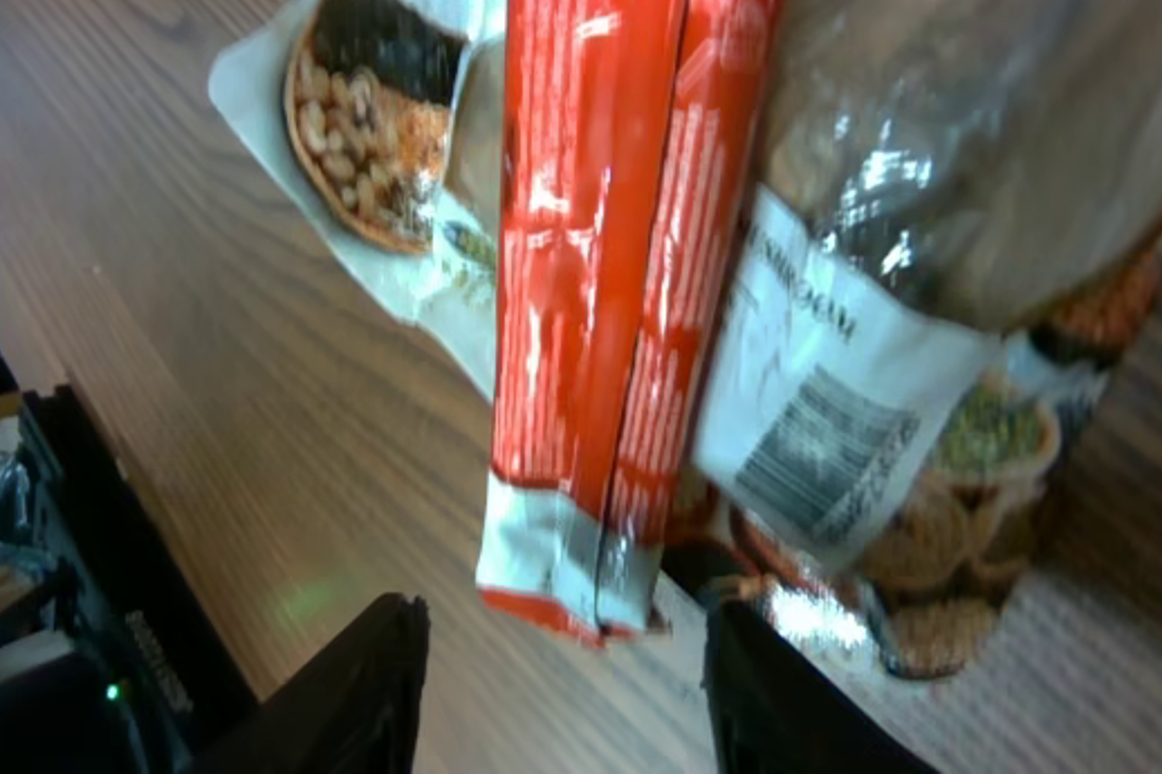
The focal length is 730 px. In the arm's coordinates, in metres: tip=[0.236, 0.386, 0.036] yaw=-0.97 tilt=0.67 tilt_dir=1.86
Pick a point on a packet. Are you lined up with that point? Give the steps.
Packet: at (638, 43)
Spot straight below the gripper: (615, 598)
Offset right in the image ≈ 0.011 m
Offset up in the image ≈ 0.070 m
Image right, in the arm's axes = (cos(yaw), sin(yaw)) = (cos(-0.97), sin(-0.97)) = (0.565, -0.825)
Image up, in the arm's axes = (-sin(yaw), cos(yaw)) = (0.825, 0.565)
Move = offset right * image right + offset up * image up = 0.011 * (0.565, -0.825) + 0.070 * (0.825, 0.565) = (0.064, 0.030) m
Goal = tip + move = (0.236, 0.386) + (0.064, 0.030) = (0.300, 0.416) m
Distance to move = sqrt(0.064^2 + 0.030^2) = 0.071 m
Lined up (within 0.02 m)? 0.071 >= 0.02, so no
